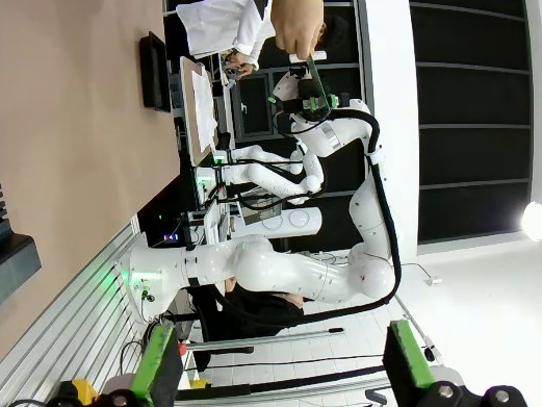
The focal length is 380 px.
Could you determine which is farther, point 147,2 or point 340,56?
point 340,56

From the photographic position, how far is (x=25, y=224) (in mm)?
334

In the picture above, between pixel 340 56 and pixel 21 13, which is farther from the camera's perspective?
pixel 340 56

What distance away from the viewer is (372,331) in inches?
149.13

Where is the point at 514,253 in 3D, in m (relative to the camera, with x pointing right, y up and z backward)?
(3.620, -0.702, -4.766)

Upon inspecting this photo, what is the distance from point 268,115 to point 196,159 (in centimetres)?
304.7

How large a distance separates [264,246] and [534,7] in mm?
5941

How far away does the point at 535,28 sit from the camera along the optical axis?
424.6 centimetres

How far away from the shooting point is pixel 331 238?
211.47 inches

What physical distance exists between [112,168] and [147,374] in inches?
21.64

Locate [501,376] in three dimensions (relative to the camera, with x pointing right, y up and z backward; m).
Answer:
(2.086, -1.540, -2.700)

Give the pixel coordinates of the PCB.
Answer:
(314, 74)

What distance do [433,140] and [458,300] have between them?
2.212m

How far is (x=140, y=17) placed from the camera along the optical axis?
781 millimetres

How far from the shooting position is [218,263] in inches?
38.47

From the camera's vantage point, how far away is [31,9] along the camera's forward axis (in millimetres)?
338

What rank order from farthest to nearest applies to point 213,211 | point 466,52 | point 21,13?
1. point 466,52
2. point 213,211
3. point 21,13

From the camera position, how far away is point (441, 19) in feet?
14.307
